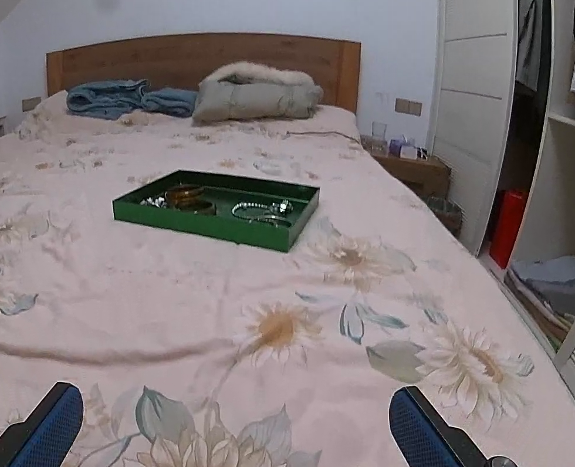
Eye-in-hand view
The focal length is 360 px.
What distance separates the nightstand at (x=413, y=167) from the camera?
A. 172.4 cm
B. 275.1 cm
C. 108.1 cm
A.
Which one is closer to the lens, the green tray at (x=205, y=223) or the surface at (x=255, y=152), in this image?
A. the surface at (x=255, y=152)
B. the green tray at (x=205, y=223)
B.
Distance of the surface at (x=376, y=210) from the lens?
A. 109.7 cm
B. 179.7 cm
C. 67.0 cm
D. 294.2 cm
C.
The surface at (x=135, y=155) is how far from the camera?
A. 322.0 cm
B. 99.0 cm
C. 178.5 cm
B.
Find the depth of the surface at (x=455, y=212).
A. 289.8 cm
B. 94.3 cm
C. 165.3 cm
C.
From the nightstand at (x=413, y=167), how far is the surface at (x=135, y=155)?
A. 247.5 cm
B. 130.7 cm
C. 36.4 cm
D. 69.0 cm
B.
